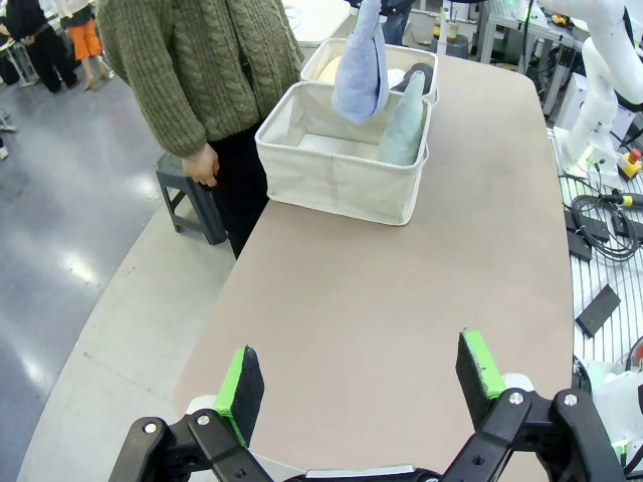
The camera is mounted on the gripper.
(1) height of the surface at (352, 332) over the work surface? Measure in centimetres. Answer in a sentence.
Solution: Relative to the work surface, the height of the surface at (352, 332) is 0 centimeters.
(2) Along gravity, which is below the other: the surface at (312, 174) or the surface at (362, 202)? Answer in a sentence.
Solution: Of the surface at (312, 174) and the surface at (362, 202), the surface at (362, 202) is lower.
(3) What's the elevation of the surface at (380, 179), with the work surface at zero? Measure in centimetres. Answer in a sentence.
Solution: Relative to the work surface, the height of the surface at (380, 179) is 11 centimeters.
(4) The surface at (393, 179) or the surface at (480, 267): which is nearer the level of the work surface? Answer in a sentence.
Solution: The one that's lower is the surface at (480, 267).
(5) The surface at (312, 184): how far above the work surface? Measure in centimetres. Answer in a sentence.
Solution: The surface at (312, 184) is 6 centimeters above the work surface.
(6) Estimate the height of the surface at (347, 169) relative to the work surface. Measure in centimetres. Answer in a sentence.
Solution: The surface at (347, 169) is 12 centimeters above the work surface.
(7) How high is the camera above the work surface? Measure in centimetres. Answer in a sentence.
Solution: The camera is 52 centimeters above the work surface.
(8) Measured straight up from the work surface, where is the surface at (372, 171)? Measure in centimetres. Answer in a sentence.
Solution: Relative to the work surface, the height of the surface at (372, 171) is 12 centimeters.
